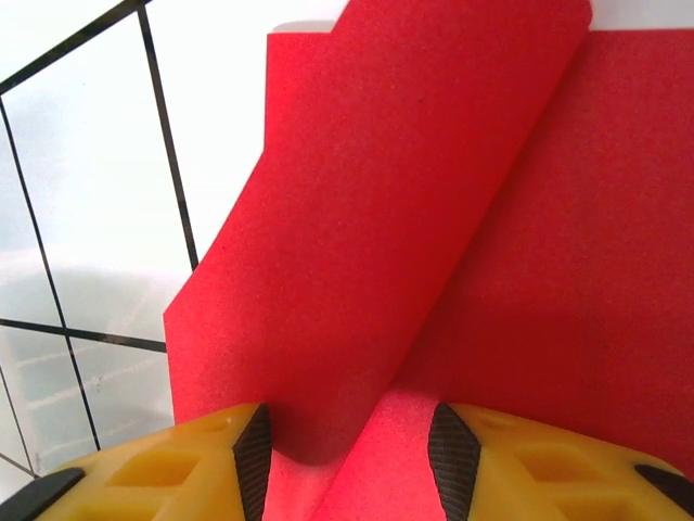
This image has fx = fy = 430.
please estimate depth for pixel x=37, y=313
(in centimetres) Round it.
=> Roughly 20 cm.
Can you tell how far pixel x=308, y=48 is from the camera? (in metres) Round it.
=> Somewhere near 0.09 m.
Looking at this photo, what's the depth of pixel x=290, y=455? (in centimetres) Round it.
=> It's about 10 cm away.
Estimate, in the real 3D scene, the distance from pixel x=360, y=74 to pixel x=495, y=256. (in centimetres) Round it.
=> Close to 4 cm.
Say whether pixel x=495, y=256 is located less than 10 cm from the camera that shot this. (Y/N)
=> Y
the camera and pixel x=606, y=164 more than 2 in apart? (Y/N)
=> Y
